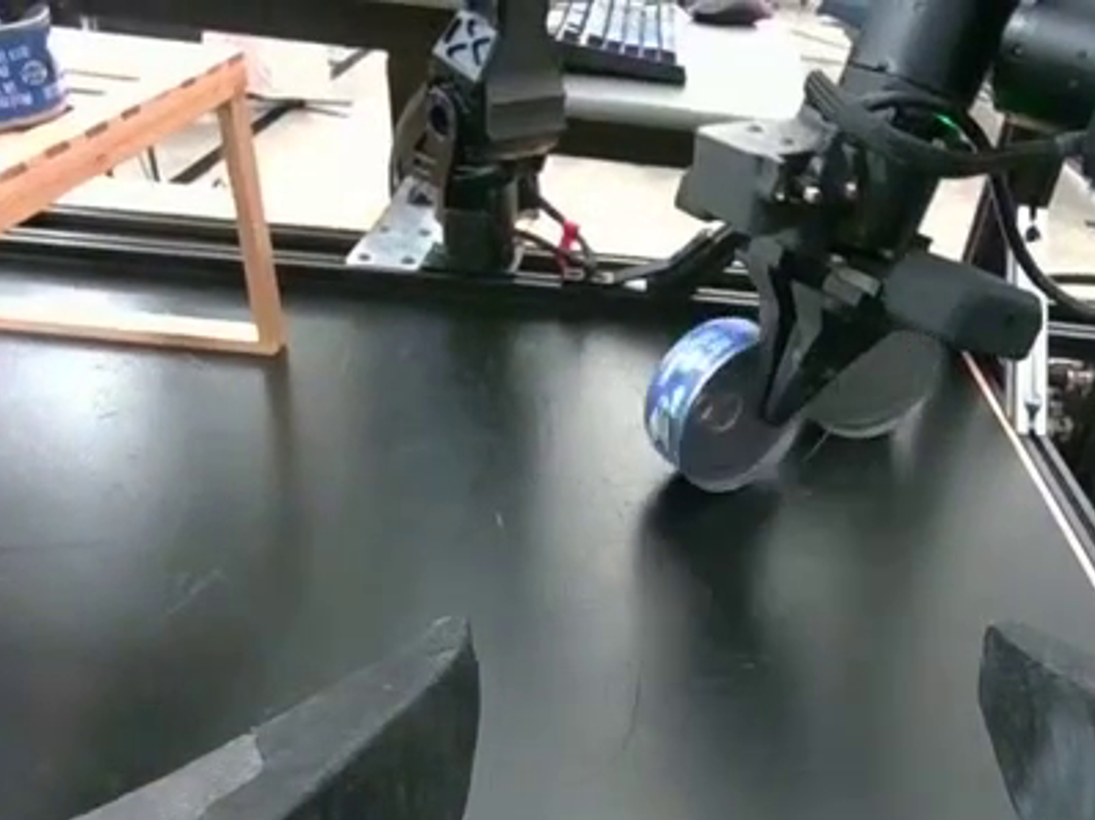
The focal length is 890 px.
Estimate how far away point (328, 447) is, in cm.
46.6
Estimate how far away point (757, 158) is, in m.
0.327
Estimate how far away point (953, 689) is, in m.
0.374
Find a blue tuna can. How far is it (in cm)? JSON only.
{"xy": [716, 441], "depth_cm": 43.9}
